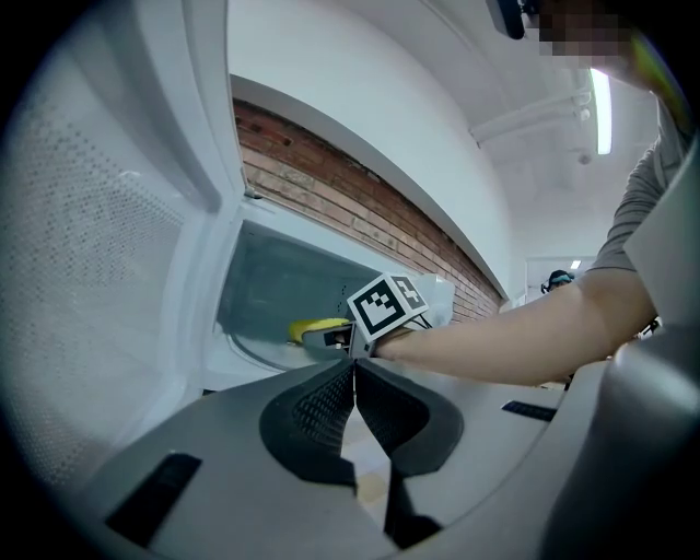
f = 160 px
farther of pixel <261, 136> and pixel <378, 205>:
Pixel <378, 205>.
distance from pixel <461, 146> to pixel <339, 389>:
159.3 cm.
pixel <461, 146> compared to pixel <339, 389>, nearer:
Pixel <339, 389>.
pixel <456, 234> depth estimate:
85.2 cm.
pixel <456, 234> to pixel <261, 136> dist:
103.4 cm.
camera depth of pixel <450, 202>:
73.8 cm.
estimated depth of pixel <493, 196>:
132.5 cm.
